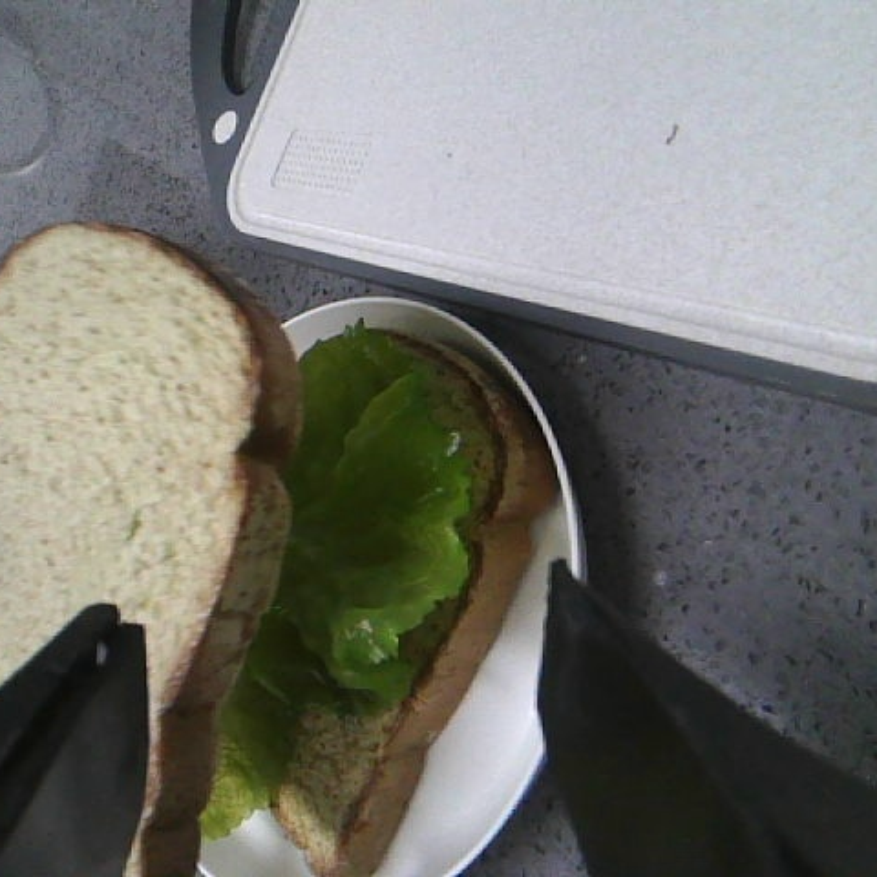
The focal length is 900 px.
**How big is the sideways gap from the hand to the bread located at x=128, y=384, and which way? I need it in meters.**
0.046 m left.

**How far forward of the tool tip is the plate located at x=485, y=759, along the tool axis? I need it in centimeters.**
9.1 cm.

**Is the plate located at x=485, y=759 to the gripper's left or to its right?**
Right.

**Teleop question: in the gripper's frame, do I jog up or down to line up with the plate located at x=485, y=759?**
Down.

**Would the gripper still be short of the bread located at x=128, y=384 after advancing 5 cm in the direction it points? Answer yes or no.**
Yes.

